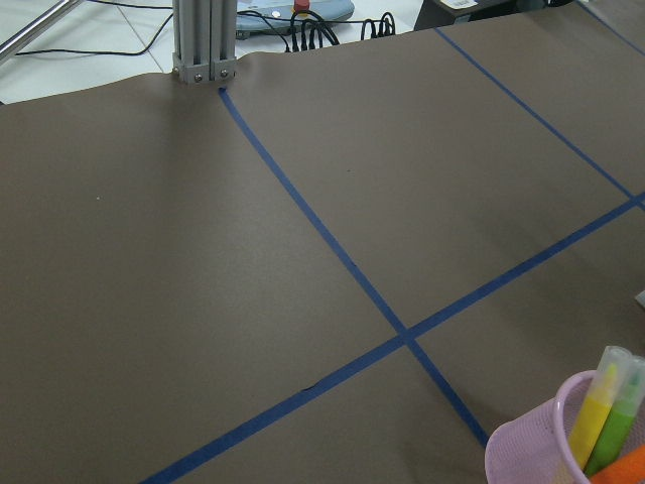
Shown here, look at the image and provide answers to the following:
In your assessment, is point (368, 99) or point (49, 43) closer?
point (368, 99)

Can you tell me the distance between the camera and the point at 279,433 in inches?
13.30

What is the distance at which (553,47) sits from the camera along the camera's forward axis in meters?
0.792

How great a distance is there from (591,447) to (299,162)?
36.0 centimetres

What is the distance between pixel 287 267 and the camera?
42.3cm

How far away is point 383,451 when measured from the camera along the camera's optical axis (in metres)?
0.345

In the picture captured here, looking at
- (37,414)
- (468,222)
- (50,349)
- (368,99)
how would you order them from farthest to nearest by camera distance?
1. (368,99)
2. (468,222)
3. (50,349)
4. (37,414)

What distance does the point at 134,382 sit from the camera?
338mm

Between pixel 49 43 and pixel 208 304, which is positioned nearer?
pixel 208 304

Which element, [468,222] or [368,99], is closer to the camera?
[468,222]

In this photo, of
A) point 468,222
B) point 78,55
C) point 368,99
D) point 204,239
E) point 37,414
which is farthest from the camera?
point 78,55

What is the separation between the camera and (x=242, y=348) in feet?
1.213

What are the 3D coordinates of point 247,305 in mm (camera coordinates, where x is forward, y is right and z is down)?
(393, -63, 51)

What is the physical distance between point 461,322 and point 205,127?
1.089 ft

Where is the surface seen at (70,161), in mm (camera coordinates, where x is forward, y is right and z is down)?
(445, -240, -78)

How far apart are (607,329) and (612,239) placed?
0.426 feet

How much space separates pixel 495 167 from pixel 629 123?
29.2 cm

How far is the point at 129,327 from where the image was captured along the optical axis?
0.361 m

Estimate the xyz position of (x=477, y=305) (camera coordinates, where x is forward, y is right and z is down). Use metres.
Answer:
(0.441, 0.146, 0.058)

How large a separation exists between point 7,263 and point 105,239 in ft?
0.243

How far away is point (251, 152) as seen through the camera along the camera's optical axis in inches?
19.66

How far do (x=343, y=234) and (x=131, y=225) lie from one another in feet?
0.640

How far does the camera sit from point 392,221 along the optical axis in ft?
1.581
